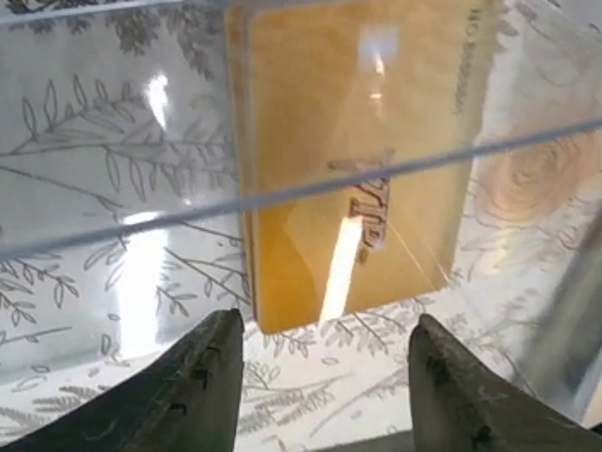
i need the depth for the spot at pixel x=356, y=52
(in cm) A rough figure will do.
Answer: 15
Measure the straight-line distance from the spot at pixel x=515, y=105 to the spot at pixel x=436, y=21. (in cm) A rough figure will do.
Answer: 4
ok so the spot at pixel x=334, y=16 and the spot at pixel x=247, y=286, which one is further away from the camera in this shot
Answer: spot at pixel x=247, y=286
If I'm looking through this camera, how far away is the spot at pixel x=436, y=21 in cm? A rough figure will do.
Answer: 15
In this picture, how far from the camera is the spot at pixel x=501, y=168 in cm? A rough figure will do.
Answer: 19
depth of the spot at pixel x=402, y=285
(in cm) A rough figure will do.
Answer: 20
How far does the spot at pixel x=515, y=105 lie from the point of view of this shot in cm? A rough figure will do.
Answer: 18
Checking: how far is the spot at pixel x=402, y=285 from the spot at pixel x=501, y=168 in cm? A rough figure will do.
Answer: 4
